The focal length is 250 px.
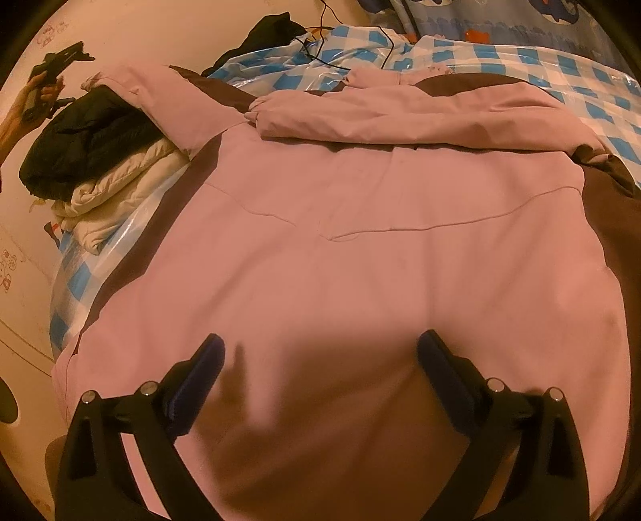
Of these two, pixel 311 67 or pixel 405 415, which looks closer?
pixel 405 415

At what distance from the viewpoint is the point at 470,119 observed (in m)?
0.154

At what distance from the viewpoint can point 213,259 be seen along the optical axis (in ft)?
0.641

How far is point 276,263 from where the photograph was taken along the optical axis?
0.177 metres

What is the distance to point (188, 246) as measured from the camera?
8.32 inches

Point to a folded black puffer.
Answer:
(88,132)

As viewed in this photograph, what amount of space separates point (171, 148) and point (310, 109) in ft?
0.958

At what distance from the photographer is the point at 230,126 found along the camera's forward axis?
30.6cm

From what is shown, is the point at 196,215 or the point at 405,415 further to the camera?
the point at 196,215

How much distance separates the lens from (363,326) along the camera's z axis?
11.8 cm

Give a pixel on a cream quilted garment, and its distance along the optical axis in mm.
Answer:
[119,192], 306 mm

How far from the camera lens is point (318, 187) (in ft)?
0.721

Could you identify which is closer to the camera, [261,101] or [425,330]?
[425,330]

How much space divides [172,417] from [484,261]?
0.148 m

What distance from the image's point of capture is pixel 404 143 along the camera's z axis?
0.675 ft

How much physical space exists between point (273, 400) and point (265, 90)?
1.812 ft

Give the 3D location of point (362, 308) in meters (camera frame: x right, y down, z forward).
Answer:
(0.021, 0.020, 0.125)

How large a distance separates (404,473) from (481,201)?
0.503 feet

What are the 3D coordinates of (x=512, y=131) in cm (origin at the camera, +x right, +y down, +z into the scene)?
(15.6, -11.3, 13.2)
